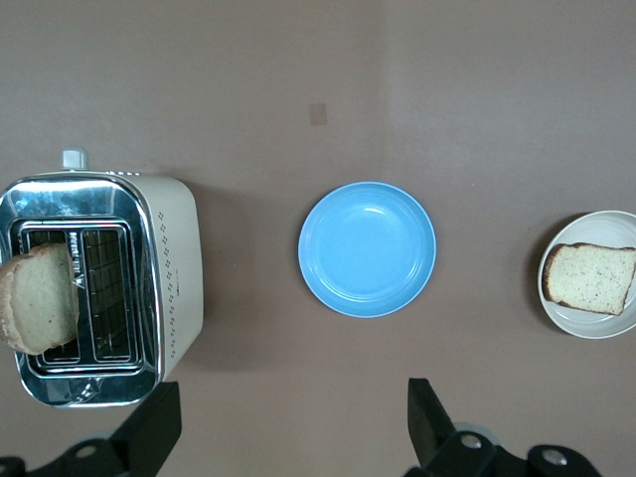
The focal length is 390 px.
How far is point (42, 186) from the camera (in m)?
0.369
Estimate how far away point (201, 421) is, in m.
0.610
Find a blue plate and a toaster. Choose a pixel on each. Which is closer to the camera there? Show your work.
Blue plate: at (368, 247), depth ≈ 56.9 cm
Toaster: at (126, 226), depth ≈ 37.8 cm
Compare the depths: 37.8 < 56.9
Answer: toaster
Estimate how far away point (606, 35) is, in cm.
54.1
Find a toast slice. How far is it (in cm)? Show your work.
Position in the image: (38, 292)
Opposite edges: (39, 245), (39, 353)
Apparent size = 353 − 245 = 108 px
Actual size ≈ 10.4 cm
Distance from the camera = focal length × actual size / apparent size = 390 × 10.4 / 108 = 37.6 cm
